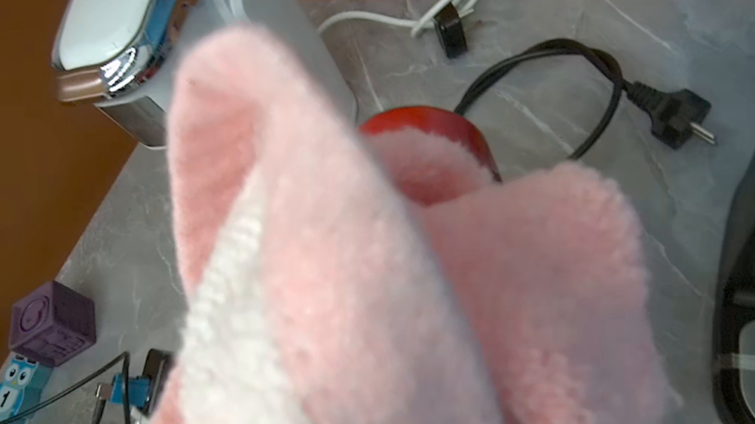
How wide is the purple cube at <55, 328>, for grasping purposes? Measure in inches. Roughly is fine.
3 in
